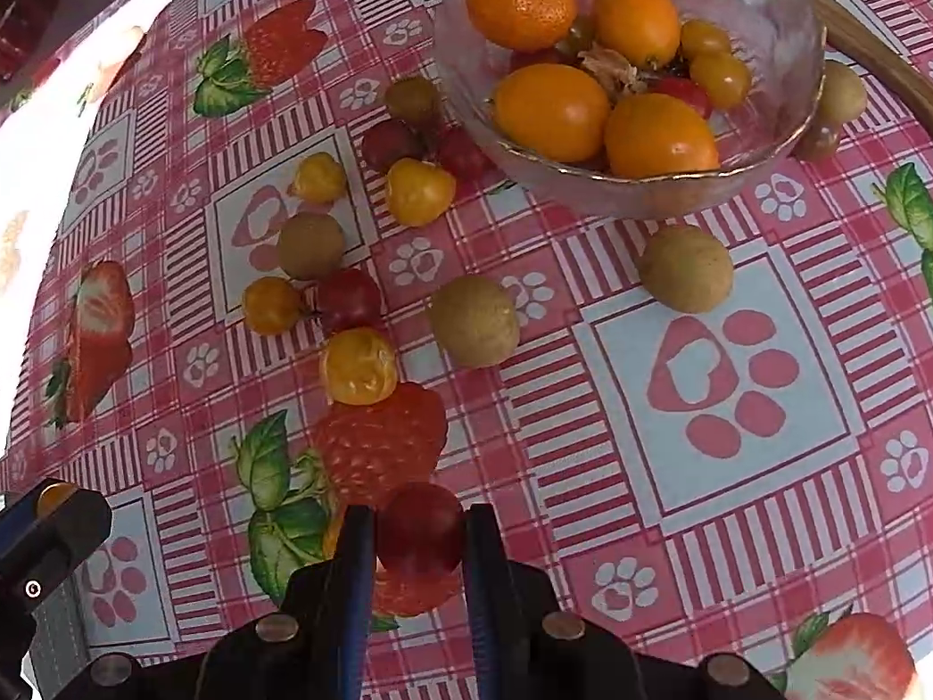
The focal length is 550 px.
Would a person carrying the brownish round fruit seen at column 312, row 237 over to the brown-green round fruit seen at column 471, row 314 have to move it toward the right or the left side of the photo?
[a] left
[b] right
Answer: [b]
In terms of width, is the brown-green round fruit seen at column 471, row 314 larger than 1 cm?
[a] No
[b] Yes
Answer: [b]
To reach the dark red tomato seen at column 421, row 519, which is stationary, would the red cherry tomato seen at column 347, row 298 move closer to the camera or farther from the camera?
[a] farther
[b] closer
Answer: [b]
If you start at the dark red tomato seen at column 421, row 519 and move toward the red cherry tomato seen at column 347, row 298 in the picture, do you go down or up?
[a] up
[b] down
Answer: [a]
Do you think the red cherry tomato seen at column 347, row 298 is too wide for the gripper fingers if they open to 1 cm?
[a] Yes
[b] No
Answer: [a]
Which is it in the photo: is the brownish round fruit seen at column 312, row 237 up or down from the dark red tomato seen at column 421, row 519?
[a] up
[b] down
Answer: [a]
The brown-green round fruit seen at column 471, row 314 is the goal: which vertical direction on screen gets the dark red tomato seen at column 421, row 519 there?
[a] down
[b] up
Answer: [b]
